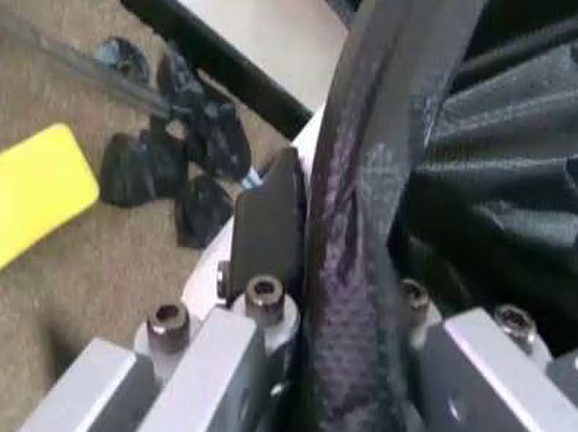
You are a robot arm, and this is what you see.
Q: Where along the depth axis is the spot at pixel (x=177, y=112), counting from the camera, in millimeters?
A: 542 mm.
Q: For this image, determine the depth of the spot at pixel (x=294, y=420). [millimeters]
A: I'd estimate 91 mm.
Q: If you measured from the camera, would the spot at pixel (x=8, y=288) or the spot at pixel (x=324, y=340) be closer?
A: The spot at pixel (x=324, y=340), by the look of it.
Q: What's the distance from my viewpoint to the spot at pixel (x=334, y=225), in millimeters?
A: Close to 93 mm.
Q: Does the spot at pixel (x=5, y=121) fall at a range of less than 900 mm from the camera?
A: Yes.
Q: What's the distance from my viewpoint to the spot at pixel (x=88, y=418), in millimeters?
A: The camera is 68 mm from the spot at pixel (x=88, y=418).
